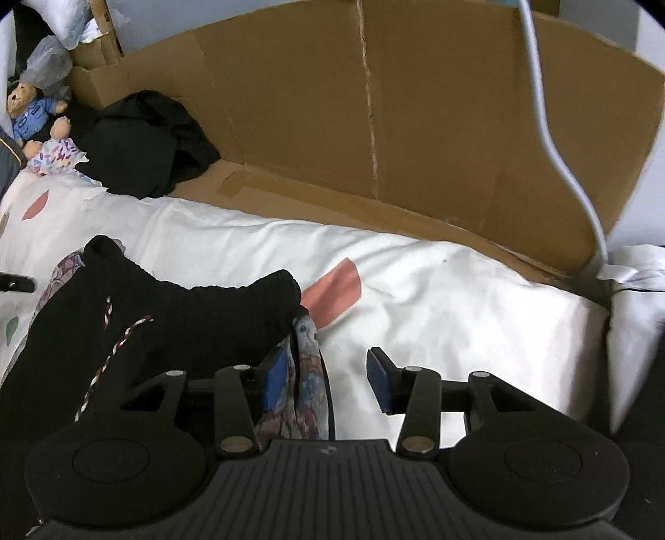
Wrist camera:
the spot at 141,344 distance from lens:
20.1 cm
the spot at 339,223 z-depth:
31.4 cm
nearer the camera, the spot at 369,103 or the spot at 420,417:
The spot at 420,417
the spot at 420,417 / the spot at 141,344 distance:
21.4 cm
the spot at 93,271 depth (from camera):
25.6 cm
camera depth of the spot at 513,284:
21.0 cm
distance camera to the spot at 82,376:
20.0 cm
